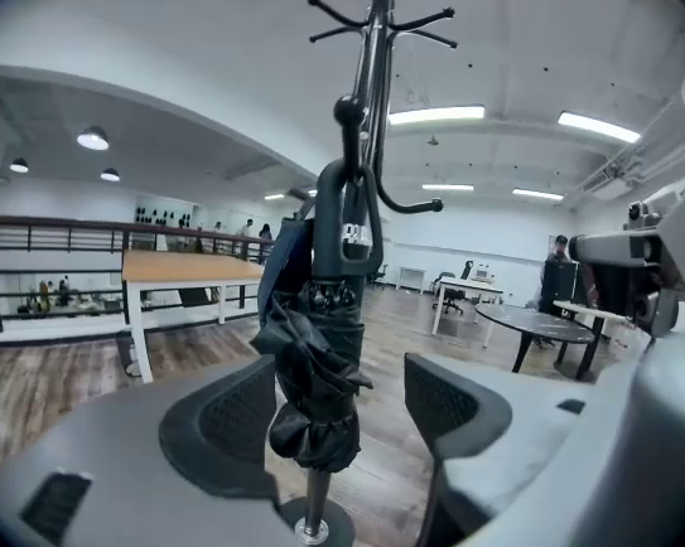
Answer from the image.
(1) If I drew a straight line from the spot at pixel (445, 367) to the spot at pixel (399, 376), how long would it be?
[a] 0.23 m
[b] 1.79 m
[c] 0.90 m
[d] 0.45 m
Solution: [b] 1.79 m
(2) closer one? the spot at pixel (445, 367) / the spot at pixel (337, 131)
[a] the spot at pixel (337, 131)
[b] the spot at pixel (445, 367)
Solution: [b] the spot at pixel (445, 367)
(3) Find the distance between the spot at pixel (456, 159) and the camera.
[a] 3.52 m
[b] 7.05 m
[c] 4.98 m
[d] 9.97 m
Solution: [a] 3.52 m
